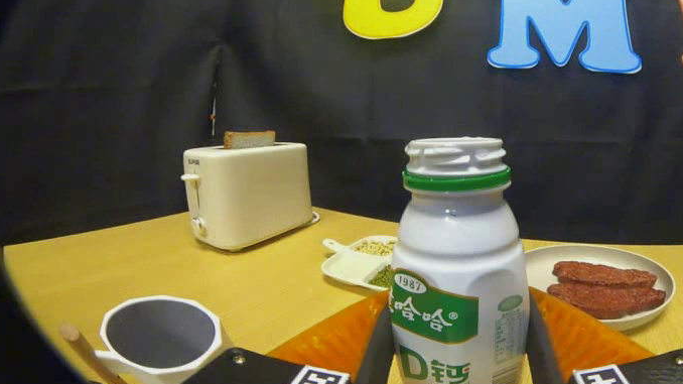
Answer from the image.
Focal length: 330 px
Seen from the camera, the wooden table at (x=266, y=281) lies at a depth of 421mm.
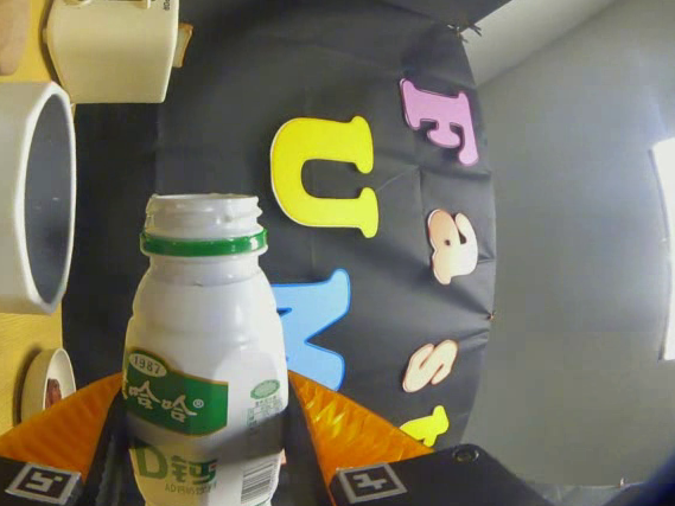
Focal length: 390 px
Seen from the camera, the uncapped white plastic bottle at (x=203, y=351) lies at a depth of 95mm.
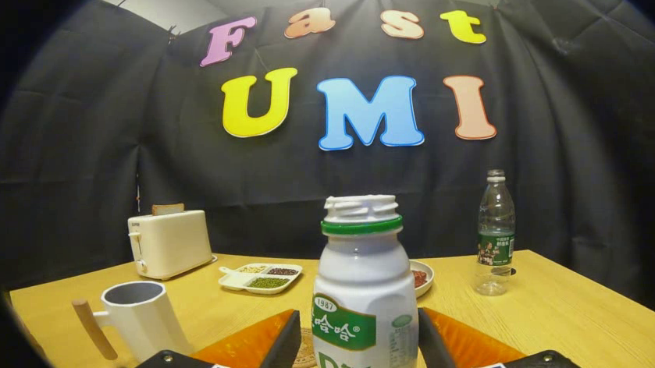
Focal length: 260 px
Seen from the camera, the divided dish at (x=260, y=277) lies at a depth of 478mm.
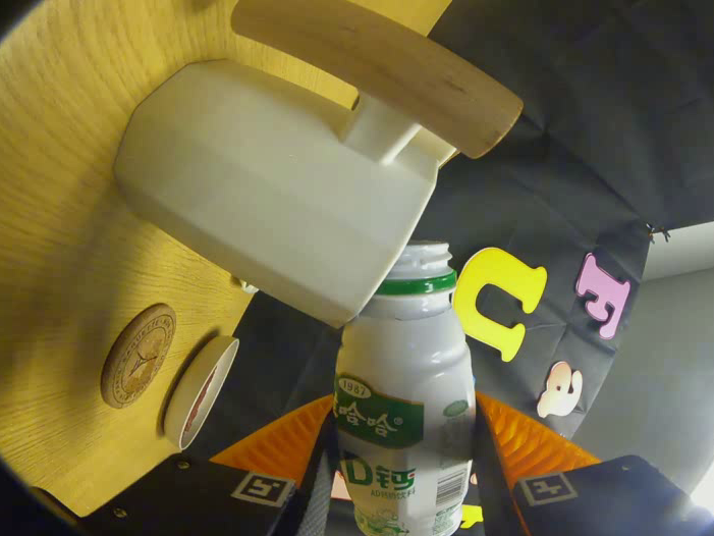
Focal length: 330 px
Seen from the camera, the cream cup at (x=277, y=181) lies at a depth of 105mm.
